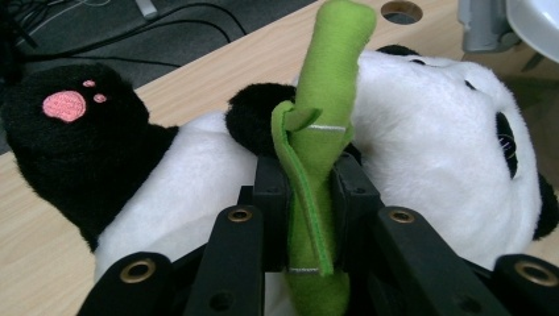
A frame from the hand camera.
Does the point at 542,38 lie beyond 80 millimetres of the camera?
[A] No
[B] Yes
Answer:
[B]
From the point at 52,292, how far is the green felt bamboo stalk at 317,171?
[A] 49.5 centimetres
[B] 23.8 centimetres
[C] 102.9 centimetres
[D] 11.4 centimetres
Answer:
[B]
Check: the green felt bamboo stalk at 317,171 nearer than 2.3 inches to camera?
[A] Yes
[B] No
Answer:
[B]
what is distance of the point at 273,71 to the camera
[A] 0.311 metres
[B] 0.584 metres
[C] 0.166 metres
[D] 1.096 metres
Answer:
[A]
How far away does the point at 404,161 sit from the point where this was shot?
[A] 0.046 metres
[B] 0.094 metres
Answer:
[B]
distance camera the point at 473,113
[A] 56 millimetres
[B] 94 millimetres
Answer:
[B]
